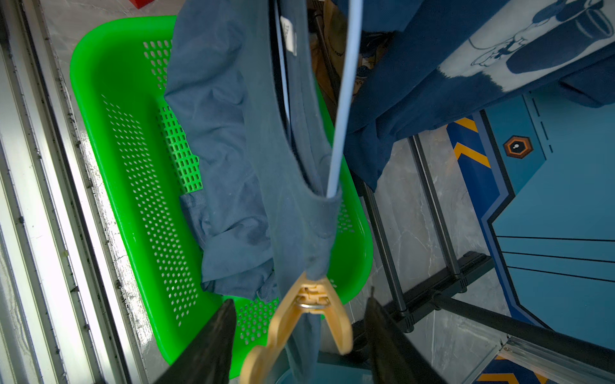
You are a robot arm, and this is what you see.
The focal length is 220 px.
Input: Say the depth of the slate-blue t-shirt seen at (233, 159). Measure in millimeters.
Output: Approximately 295 millimeters.
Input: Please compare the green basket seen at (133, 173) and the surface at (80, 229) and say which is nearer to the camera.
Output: The green basket seen at (133, 173).
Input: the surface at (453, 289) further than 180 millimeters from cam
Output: Yes.
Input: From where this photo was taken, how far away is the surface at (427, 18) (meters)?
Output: Approximately 0.184 meters.
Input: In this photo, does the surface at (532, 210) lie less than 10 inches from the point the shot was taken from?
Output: No.
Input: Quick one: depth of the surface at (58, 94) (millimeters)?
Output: Approximately 285 millimeters.
